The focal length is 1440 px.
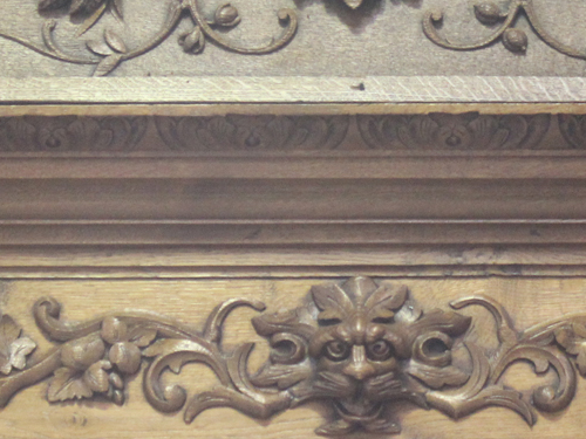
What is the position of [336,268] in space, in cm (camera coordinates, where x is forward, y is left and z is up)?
(198, -6, -7)

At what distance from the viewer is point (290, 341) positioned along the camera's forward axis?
6.41 feet

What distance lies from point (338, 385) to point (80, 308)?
0.37 metres

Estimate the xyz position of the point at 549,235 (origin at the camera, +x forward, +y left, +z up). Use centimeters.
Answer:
(195, -35, -2)

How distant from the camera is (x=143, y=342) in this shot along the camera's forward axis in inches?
77.8

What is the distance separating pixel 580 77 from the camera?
196 cm

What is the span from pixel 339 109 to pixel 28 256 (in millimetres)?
490

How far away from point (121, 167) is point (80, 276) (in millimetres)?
173

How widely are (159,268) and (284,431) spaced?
282 mm

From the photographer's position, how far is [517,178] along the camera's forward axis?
1911 mm

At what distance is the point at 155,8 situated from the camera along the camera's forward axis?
6.68ft

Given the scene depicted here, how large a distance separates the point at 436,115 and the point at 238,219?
312 millimetres

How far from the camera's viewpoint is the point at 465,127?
1878 mm

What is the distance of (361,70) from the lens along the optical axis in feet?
6.53

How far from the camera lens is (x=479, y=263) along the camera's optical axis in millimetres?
1964

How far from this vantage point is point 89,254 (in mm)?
2010

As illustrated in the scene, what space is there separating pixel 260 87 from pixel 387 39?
0.62 ft

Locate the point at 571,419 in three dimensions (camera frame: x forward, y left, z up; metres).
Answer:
(1.93, -0.38, -0.27)
